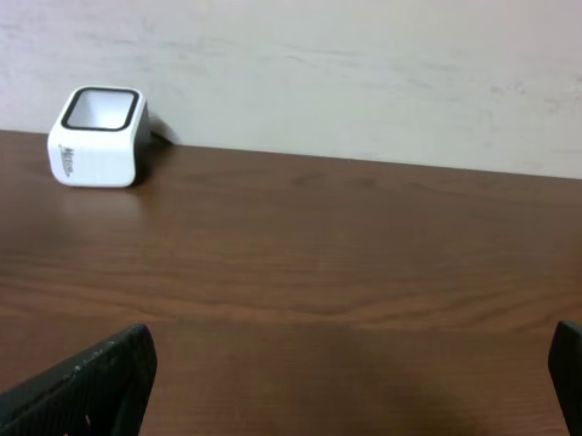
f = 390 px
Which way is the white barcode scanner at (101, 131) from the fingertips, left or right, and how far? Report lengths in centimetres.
27.0 centimeters left, approximately.
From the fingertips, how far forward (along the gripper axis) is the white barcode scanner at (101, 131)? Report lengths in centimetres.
The white barcode scanner at (101, 131): 35.1 centimeters.
